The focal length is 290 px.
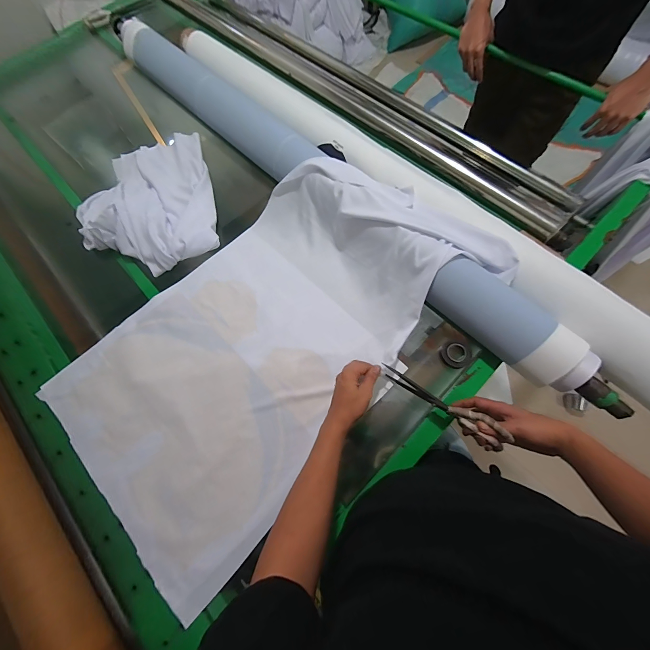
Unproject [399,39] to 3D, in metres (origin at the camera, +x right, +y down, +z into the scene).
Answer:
(0.476, -1.814, 1.846)

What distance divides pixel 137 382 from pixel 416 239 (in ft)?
2.15

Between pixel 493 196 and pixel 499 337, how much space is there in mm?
413

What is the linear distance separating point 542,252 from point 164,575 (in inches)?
36.10

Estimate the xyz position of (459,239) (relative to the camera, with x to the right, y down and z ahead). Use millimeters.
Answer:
(267, -170, 579)

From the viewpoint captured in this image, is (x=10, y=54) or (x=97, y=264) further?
(x=10, y=54)

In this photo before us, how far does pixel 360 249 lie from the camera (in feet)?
2.15

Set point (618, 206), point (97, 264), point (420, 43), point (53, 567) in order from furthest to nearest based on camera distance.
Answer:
1. point (420, 43)
2. point (97, 264)
3. point (618, 206)
4. point (53, 567)

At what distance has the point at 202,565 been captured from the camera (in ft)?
1.68

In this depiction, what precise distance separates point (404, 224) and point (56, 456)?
2.772 feet

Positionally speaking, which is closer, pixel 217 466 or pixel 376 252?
pixel 217 466

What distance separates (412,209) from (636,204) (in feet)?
1.87

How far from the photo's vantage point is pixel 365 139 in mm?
716

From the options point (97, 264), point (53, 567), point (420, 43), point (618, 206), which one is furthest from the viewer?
point (420, 43)

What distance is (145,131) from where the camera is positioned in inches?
74.22

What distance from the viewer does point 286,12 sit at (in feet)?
5.31

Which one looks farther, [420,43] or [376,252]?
[420,43]

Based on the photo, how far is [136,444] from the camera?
0.58m

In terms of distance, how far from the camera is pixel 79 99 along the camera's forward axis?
5.288 feet

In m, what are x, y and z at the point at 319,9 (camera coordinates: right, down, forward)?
(-0.032, -1.857, 1.713)

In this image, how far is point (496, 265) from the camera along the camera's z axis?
22.26 inches

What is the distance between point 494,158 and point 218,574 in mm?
1218

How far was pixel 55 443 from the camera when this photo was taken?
1.936 feet
